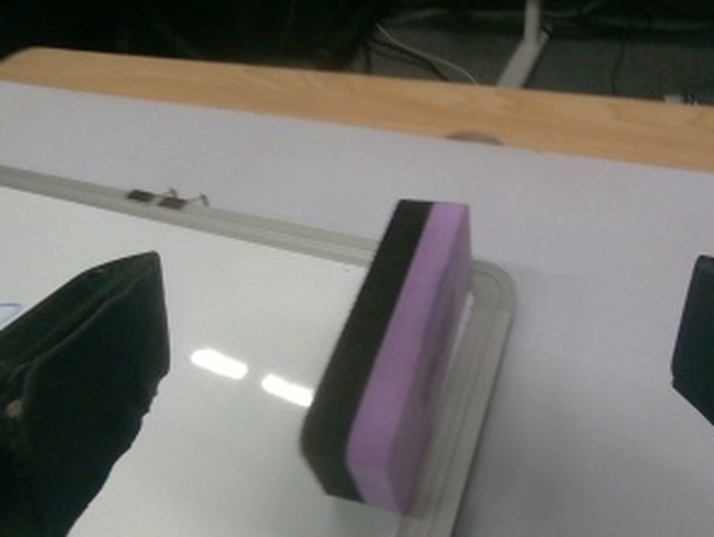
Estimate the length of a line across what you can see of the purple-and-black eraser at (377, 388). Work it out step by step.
Actual span ≈ 10.9 cm
Edge pixels: (348, 500), (427, 202)
Span in the image = √((427 - 348)² + (500 - 202)²) = 308 px
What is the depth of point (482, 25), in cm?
184.3
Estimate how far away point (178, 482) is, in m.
0.20
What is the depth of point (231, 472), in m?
0.20
